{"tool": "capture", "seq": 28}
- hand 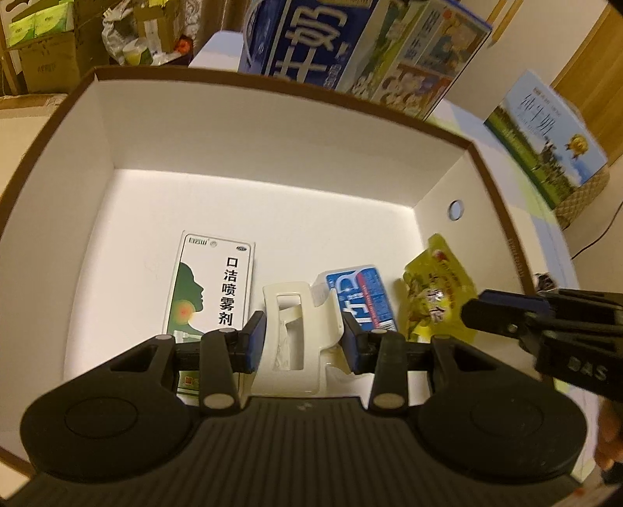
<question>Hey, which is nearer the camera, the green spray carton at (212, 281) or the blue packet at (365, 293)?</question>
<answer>green spray carton</answer>
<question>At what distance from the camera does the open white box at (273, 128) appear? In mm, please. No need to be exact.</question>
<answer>221</answer>
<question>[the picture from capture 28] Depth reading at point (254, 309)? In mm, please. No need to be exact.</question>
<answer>219</answer>
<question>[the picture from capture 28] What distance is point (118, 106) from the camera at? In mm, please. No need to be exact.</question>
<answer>176</answer>
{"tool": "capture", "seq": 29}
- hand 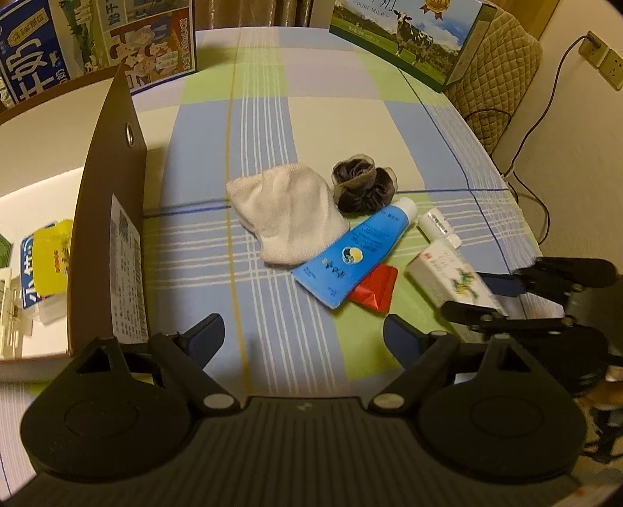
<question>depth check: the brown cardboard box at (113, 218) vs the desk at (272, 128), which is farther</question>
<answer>desk</answer>
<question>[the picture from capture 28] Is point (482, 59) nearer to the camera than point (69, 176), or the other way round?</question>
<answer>point (69, 176)</answer>
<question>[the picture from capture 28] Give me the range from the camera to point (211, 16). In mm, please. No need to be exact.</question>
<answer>1041</answer>
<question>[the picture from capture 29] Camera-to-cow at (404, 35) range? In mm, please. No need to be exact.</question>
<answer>397</answer>
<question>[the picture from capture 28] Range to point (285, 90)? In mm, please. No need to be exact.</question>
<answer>191</answer>
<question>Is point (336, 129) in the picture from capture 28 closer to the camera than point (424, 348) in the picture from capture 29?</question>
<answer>no</answer>
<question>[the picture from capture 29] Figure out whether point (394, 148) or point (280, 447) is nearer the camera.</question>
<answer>point (280, 447)</answer>
